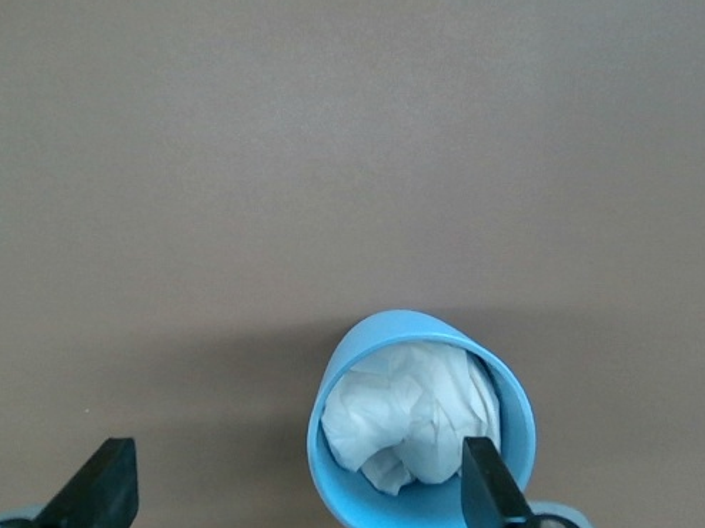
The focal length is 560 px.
What is the fingertip distance to the blue cup (centimeters)? Digits only.
7.1
